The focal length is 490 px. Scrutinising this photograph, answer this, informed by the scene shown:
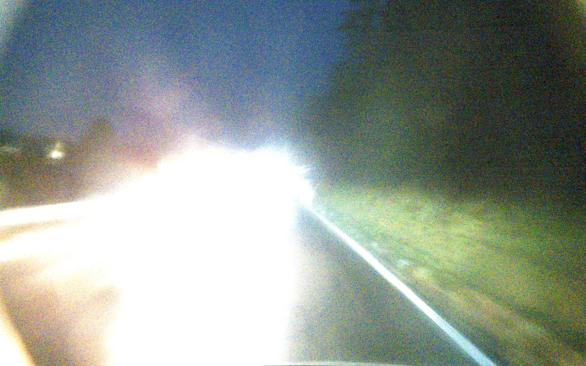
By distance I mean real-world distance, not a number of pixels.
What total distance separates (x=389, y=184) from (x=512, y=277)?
629 inches

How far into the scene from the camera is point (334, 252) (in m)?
10.7

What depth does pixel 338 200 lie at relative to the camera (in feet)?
107

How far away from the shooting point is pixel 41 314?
5.65 m

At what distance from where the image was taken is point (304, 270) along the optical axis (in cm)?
851

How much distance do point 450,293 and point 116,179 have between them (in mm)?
15684

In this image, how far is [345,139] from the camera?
4266 centimetres

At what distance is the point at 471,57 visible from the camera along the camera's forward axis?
15.7 m

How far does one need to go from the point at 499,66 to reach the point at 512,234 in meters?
7.11

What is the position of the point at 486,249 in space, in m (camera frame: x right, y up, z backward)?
(3.56, -1.24, -9.28)

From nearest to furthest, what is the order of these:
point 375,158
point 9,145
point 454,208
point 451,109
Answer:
1. point 9,145
2. point 454,208
3. point 451,109
4. point 375,158

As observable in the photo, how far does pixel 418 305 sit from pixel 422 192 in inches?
491

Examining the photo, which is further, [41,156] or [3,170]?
[41,156]

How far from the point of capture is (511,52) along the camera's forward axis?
1331 centimetres

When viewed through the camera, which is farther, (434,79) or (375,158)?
(375,158)

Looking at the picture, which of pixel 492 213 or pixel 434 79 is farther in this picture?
pixel 434 79

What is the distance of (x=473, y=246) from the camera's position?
9628mm

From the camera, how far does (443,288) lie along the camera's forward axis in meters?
7.13

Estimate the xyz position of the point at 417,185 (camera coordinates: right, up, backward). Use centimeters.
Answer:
(479, -21, -1971)

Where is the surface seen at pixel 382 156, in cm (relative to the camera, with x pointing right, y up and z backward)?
(509, 135, -2956)

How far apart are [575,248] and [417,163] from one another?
17256mm

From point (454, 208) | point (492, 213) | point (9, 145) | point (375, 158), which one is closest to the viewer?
point (492, 213)

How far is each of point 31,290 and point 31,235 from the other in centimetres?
599
